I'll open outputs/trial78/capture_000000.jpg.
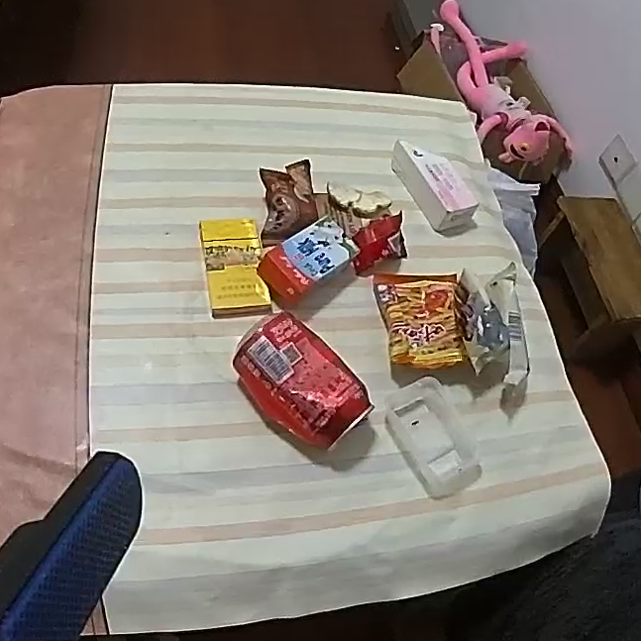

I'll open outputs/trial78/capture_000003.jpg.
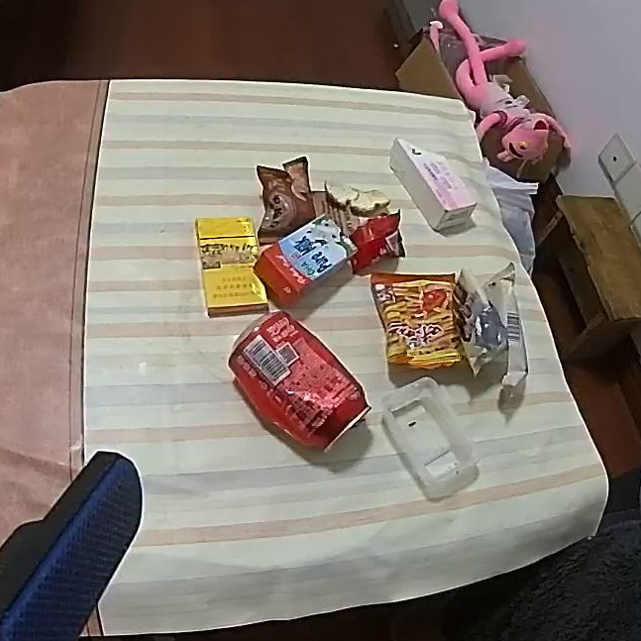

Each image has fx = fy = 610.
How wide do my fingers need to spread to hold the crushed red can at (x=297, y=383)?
Roughly 107 millimeters.

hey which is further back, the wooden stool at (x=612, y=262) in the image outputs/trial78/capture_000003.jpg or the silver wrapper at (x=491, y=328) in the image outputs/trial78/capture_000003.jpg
The wooden stool.

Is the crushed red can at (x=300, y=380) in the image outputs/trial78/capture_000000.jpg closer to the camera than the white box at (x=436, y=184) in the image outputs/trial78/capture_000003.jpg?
Yep.

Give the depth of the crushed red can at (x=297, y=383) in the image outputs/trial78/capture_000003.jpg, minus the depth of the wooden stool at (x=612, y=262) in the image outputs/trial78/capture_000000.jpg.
-627 millimeters.

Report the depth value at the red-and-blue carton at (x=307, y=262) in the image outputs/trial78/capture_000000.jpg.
Roughly 546 millimeters.

